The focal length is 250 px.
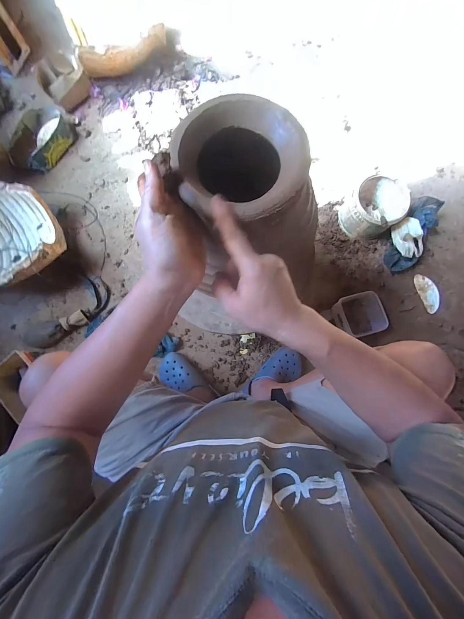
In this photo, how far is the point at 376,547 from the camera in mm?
173

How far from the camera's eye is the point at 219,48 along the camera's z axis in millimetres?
1108

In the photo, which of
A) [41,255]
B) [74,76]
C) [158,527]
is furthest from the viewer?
[74,76]

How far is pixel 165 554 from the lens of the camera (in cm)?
17.5

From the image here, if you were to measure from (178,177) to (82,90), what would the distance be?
1.085m

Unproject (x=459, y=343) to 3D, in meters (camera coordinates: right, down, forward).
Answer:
(0.731, 0.110, 0.801)

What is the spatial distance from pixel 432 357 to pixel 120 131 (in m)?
1.230

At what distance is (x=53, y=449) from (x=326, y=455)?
0.287 metres

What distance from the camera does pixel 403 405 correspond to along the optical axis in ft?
0.974

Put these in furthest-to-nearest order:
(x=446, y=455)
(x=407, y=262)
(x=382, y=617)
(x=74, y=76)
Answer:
(x=74, y=76) → (x=407, y=262) → (x=446, y=455) → (x=382, y=617)

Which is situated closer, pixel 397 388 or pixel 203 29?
pixel 397 388

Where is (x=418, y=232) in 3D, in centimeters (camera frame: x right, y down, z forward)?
(58.4, -24.1, 78.0)

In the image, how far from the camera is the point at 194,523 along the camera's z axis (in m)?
0.195

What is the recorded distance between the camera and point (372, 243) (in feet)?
3.000

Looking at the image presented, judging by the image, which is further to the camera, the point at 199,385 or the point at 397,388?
the point at 199,385

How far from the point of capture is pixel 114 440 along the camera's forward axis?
1.498 feet

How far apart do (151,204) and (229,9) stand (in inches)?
66.75

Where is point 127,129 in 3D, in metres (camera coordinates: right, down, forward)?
(-0.402, -0.695, 0.961)

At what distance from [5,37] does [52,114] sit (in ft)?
1.463

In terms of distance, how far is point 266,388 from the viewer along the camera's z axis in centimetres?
69.3

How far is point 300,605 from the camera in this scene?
0.141 meters

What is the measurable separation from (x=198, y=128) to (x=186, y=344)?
2.090 ft

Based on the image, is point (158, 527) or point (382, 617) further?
point (158, 527)
